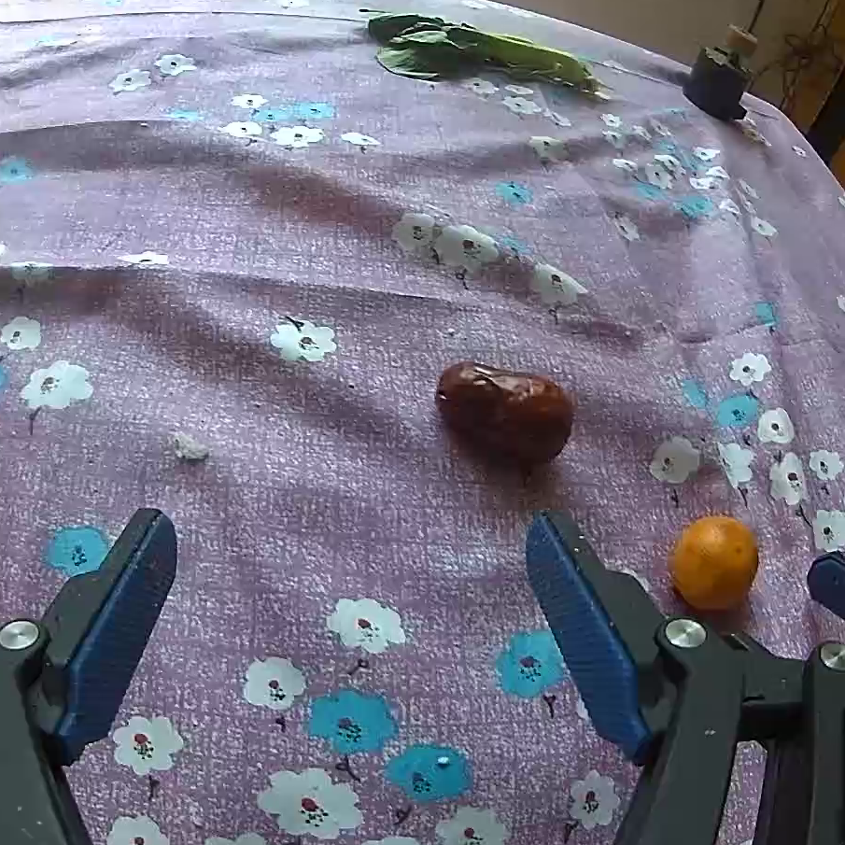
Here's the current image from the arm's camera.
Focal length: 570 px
which direction does the date seen at (506, 411) need to be dragged to reach the white crumb seen at (191, 445), right or left? Answer: Left
The white crumb seen at (191, 445): which way does the orange seen at (714, 562) have to move to get there, right or left? Answer: Left
From where the camera sits, is the white crumb seen at (191, 445) closer or farther than the small dark jar seen at (716, 81)? Answer: Closer
does moving the small dark jar seen at (716, 81) to the date seen at (506, 411) mean bringing it closer to the camera or farther from the camera? Answer: Closer
